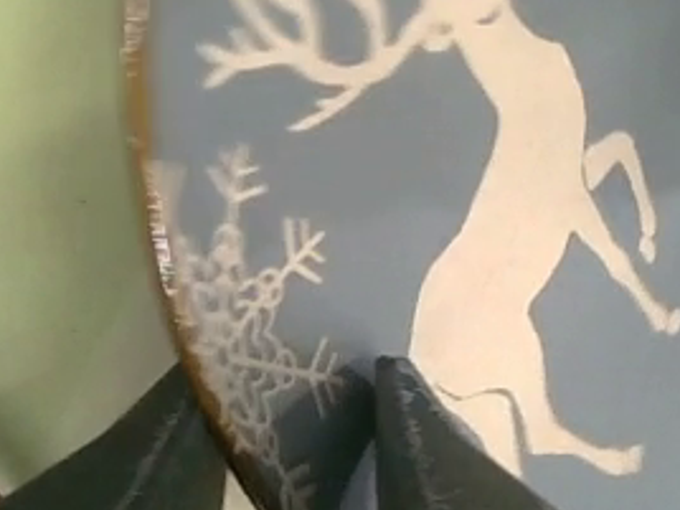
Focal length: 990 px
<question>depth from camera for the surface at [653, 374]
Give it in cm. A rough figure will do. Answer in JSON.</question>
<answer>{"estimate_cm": 20}</answer>
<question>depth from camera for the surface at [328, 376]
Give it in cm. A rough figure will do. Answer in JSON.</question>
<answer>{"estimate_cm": 15}</answer>
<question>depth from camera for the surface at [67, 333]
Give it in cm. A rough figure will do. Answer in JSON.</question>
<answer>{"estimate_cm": 17}</answer>
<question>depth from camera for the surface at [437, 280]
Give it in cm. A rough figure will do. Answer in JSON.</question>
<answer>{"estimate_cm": 16}</answer>
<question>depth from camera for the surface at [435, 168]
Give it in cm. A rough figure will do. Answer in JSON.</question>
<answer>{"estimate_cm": 16}</answer>
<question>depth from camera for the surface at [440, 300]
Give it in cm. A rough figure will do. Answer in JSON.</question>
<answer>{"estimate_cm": 16}</answer>
